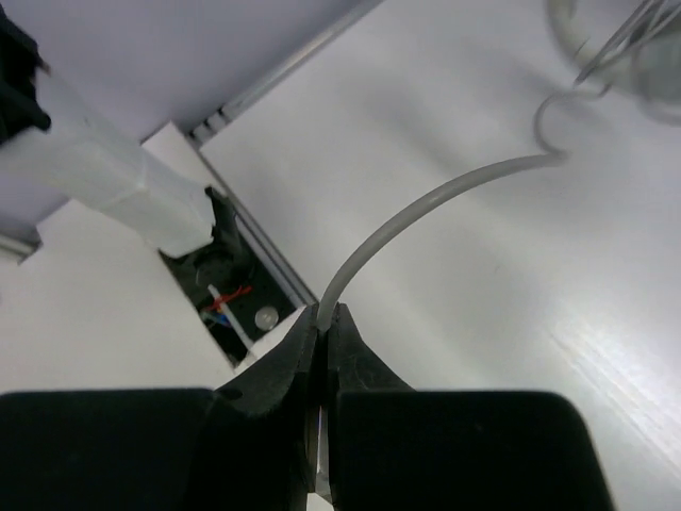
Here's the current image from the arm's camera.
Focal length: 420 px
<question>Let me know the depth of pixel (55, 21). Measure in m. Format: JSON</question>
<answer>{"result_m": 0.490}</answer>
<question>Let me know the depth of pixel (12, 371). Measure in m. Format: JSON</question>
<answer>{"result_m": 0.592}</answer>
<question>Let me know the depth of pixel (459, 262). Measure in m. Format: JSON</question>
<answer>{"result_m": 0.510}</answer>
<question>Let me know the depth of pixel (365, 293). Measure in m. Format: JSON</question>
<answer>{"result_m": 0.523}</answer>
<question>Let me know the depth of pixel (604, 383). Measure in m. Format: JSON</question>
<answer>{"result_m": 0.435}</answer>
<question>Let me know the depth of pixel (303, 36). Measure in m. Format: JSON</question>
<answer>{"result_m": 0.717}</answer>
